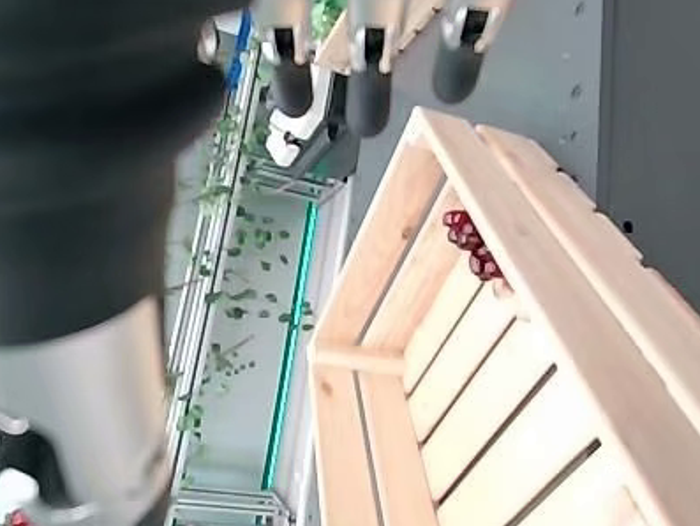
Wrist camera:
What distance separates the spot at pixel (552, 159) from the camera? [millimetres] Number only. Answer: 460
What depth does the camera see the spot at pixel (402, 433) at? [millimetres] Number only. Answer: 550
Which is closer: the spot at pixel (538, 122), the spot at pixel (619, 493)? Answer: spot at pixel (619, 493)
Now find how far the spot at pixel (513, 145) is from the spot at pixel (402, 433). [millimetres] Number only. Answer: 287
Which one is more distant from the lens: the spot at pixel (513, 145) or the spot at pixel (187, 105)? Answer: spot at pixel (513, 145)
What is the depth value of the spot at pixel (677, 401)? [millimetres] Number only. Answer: 252
